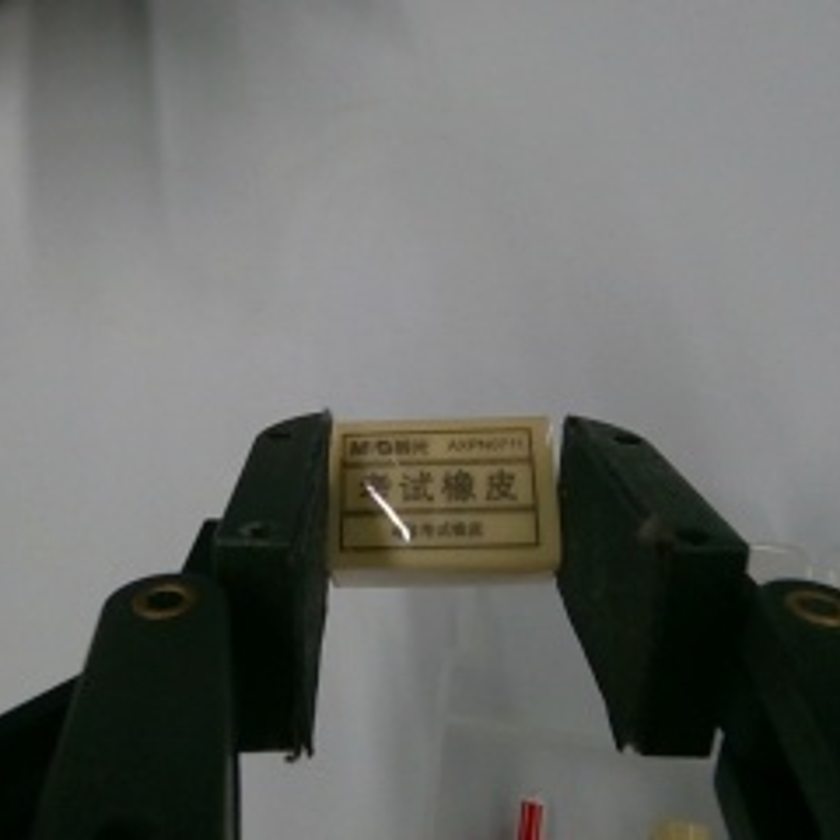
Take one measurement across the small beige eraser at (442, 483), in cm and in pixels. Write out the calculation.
True size ≈ 1.9 cm
Edges: (441, 420), (445, 581)
Size in pixels = √((445 - 441)² + (581 - 420)²) = 161 px
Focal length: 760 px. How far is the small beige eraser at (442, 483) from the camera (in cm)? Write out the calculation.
Depth = focal length · true size / size in pixels = 760 · 1.9 / 161 = 9.0 cm
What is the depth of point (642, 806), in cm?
15.4
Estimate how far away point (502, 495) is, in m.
0.089
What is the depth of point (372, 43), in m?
0.245
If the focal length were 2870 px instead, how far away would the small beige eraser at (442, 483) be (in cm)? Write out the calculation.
Depth = focal length · true size / size in pixels = 2870 · 1.9 / 161 = 33.9 cm
